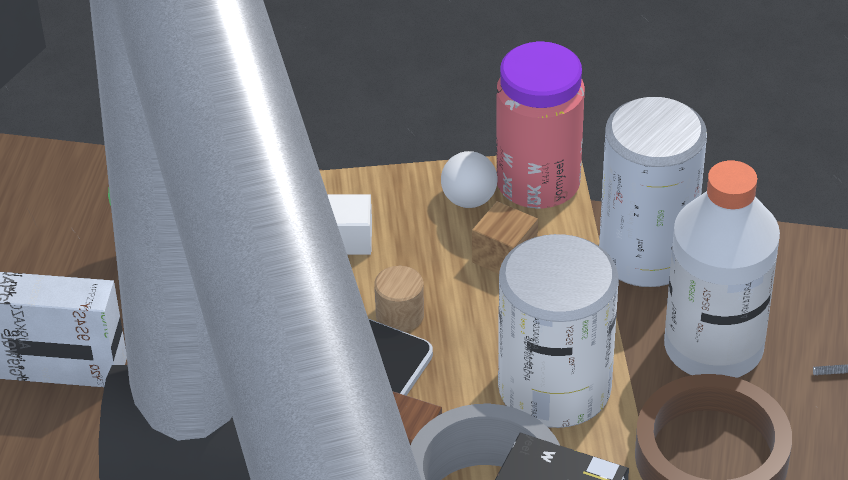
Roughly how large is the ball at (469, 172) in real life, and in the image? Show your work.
Real span ≈ 3.9 cm
Endpoints: (469, 151), (469, 207)
Apparent span = 207 − 151 = 56 px
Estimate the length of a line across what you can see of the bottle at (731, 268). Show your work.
Real span ≈ 6.5 cm
Endpoints: (671, 263), (774, 273)
Apparent span = √((774 − 671)² + (273 − 263)²) = 103 px
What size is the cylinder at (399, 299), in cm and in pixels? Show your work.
Real span ≈ 4.2 cm
Endpoints: (399, 266), (399, 329)
Apparent span = 329 − 266 = 63 px
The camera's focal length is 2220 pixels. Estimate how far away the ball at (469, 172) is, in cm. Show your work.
Distance = focal length × real span / apparent span = 2220 × 3.9 / 56 = 154.6 cm
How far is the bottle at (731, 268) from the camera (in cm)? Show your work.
Distance = focal length × real span / apparent span = 2220 × 6.5 / 103 = 140.1 cm
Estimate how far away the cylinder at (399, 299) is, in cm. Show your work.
Distance = focal length × real span / apparent span = 2220 × 4.2 / 63 = 148.0 cm
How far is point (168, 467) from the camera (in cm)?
124.0
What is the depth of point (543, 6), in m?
3.07
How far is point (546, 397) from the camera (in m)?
1.40
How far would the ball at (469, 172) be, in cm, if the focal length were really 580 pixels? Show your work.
Distance = focal length × real span / apparent span = 580 × 3.9 / 56 = 40.4 cm
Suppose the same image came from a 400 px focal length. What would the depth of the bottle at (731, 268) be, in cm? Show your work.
Distance = focal length × real span / apparent span = 400 × 6.5 / 103 = 25.2 cm
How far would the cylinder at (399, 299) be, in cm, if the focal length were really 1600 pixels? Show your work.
Distance = focal length × real span / apparent span = 1600 × 4.2 / 63 = 106.7 cm
